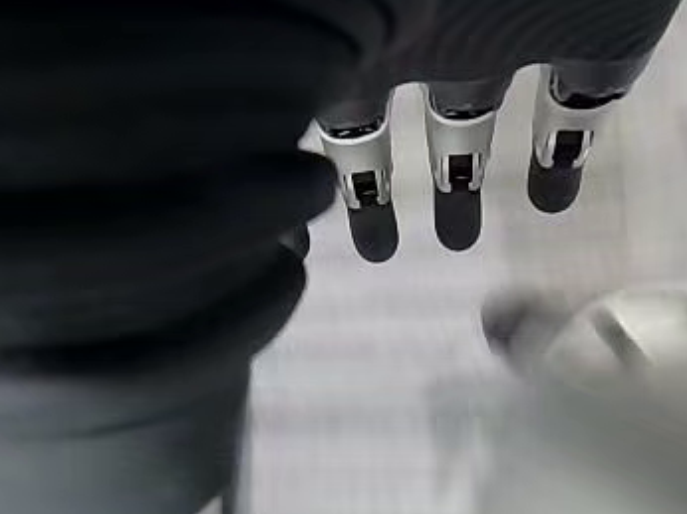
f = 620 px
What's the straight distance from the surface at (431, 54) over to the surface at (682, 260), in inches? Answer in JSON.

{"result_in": 20.9}

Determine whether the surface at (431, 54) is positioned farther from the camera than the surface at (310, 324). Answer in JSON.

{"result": false}

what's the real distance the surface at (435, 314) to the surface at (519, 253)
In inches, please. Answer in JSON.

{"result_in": 3.9}

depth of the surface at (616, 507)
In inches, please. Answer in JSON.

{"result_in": 6.3}

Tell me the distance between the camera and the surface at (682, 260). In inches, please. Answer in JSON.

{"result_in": 21.0}

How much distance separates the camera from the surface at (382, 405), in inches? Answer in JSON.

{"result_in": 24.2}

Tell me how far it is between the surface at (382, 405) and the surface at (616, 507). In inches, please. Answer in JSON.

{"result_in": 18.3}

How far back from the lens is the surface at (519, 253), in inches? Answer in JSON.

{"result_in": 22.5}

